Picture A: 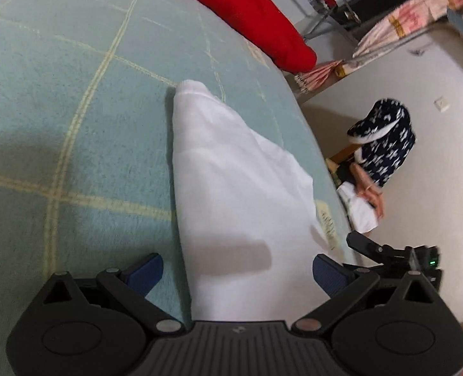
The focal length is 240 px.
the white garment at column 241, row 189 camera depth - 195 millimetres
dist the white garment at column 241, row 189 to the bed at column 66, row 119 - 144 millimetres
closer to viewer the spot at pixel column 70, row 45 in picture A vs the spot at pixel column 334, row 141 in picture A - the spot at pixel column 70, row 45 in picture A
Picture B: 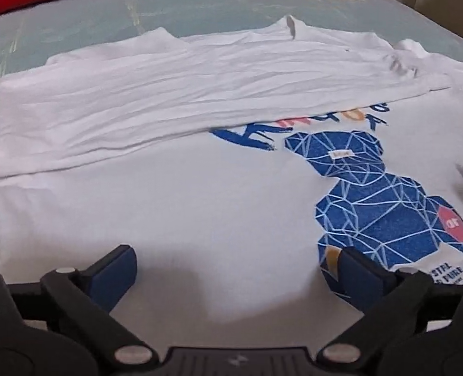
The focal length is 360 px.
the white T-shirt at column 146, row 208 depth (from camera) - 171 millimetres
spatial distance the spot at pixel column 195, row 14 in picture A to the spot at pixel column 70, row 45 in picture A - 367 millimetres
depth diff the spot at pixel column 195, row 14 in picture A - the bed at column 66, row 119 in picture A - 285 millimetres
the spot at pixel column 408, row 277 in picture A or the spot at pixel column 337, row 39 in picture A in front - the spot at pixel column 408, row 277 in picture A
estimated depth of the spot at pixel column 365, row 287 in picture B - 117 millimetres
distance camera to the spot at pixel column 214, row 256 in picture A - 147 millimetres
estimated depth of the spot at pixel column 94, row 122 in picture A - 139 millimetres
